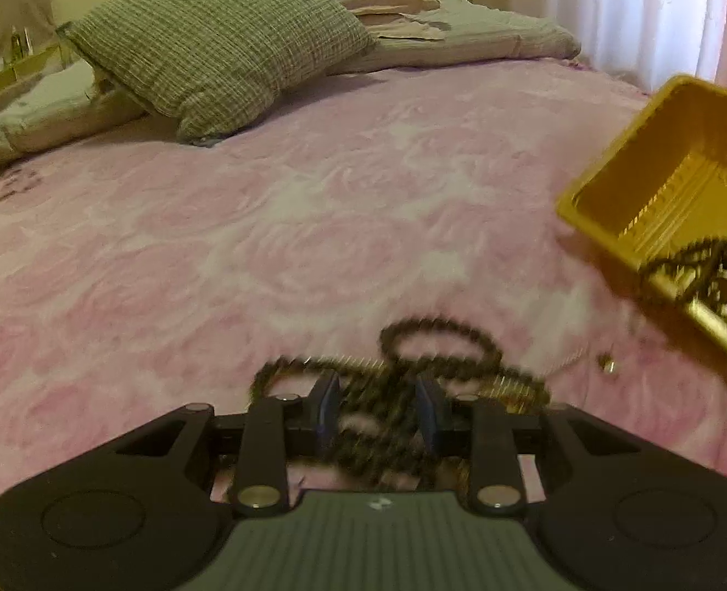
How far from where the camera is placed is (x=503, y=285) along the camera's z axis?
0.264 m

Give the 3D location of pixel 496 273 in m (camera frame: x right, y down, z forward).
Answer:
(0.092, -0.015, 0.274)

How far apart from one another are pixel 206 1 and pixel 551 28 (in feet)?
2.952

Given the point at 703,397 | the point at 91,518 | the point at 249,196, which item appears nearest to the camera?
the point at 91,518

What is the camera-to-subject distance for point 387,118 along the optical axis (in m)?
0.529

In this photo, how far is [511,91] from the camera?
0.646 m

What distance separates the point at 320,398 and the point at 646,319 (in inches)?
8.91

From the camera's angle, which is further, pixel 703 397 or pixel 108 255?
pixel 108 255

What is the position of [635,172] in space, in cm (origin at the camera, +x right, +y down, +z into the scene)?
(23.2, -10.4, 28.2)

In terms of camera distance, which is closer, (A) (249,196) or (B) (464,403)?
(B) (464,403)

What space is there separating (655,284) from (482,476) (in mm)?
219

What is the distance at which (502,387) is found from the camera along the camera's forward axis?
0.197 meters

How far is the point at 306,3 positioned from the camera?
53.2 cm

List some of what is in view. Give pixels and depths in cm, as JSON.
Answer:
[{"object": "grey checked cushion", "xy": [221, 37], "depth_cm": 47.2}, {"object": "yellow tray", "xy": [682, 174], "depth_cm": 27.9}, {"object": "pink floral bedspread", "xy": [226, 240], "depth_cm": 31.9}]

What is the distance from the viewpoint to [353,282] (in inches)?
10.85

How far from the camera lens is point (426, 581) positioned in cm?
4.4

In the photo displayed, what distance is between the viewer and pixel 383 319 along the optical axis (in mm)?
246

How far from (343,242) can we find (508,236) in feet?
0.426
